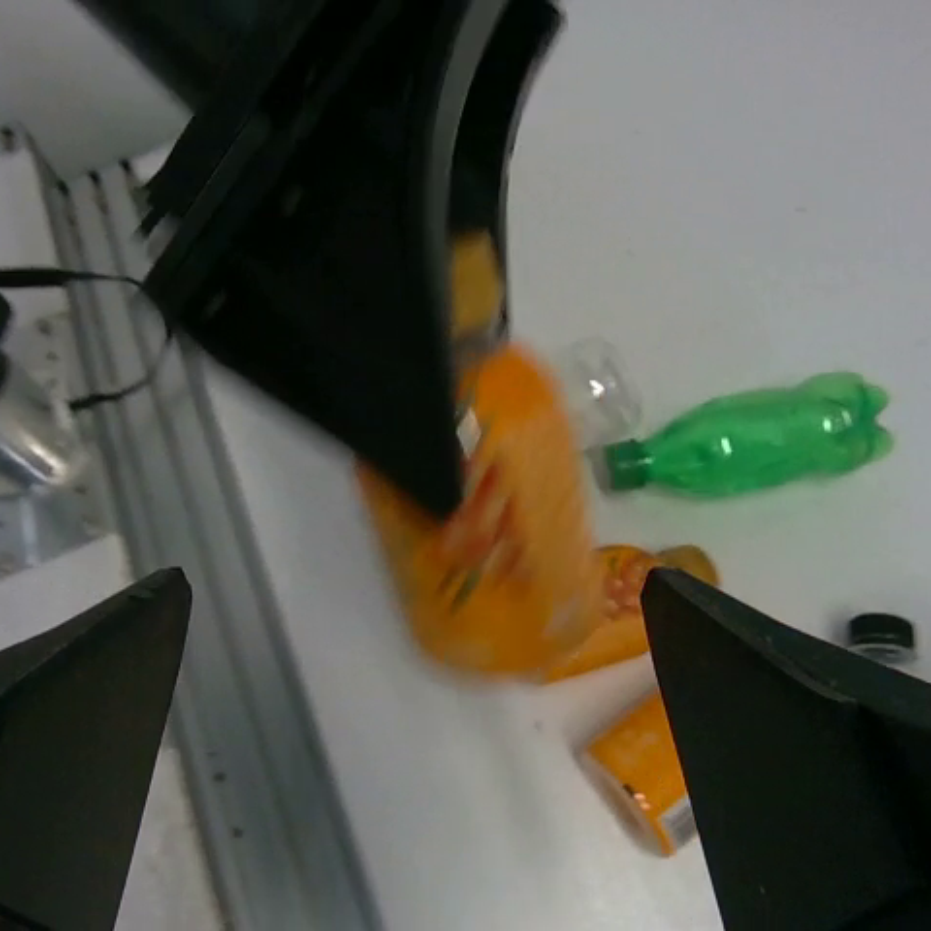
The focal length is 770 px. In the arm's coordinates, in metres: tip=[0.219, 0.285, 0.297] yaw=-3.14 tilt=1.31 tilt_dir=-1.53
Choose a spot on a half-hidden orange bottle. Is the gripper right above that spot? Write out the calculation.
Half-hidden orange bottle: pixel (497, 580)
Going straight down, the gripper lands at: (449, 673)
Gap right in the picture: about 0.016 m
Gap up in the picture: about 0.021 m
Picture right, in the arm's axes = (cos(yaw), sin(yaw)) = (cos(-3.14), sin(-3.14)) = (-1.000, -0.002)
Picture up, in the arm's axes = (-sin(yaw), cos(yaw)) = (0.002, -1.000)
Move = gap right * picture right + gap up * picture up = 0.016 * (-1.000, -0.002) + 0.021 * (0.002, -1.000) = (-0.016, -0.021) m
New position = tip + move = (0.219, 0.285) + (-0.016, -0.021) = (0.203, 0.264) m
Distance to move = sqrt((-0.016)^2 + (-0.021)^2) = 0.026 m
Lined up (within 0.02 m)? 0.026 >= 0.02, so no
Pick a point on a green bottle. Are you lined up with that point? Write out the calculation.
Green bottle: pixel (751, 441)
Going straight down, the gripper lands at: (449, 673)
Gap right in the picture: about 0.161 m
Gap up in the picture: about 0.166 m
Picture right, in the arm's axes = (cos(yaw), sin(yaw)) = (cos(-3.14), sin(-3.14)) = (-1.000, -0.002)
Picture up, in the arm's axes = (-sin(yaw), cos(yaw)) = (0.002, -1.000)
Move = gap right * picture right + gap up * picture up = 0.161 * (-1.000, -0.002) + 0.166 * (0.002, -1.000) = (-0.161, -0.166) m
New position = tip + move = (0.219, 0.285) + (-0.161, -0.166) = (0.058, 0.119) m
Distance to move = sqrt((-0.161)^2 + (-0.166)^2) = 0.231 m
Lined up (within 0.02 m)? 0.231 >= 0.02, so no
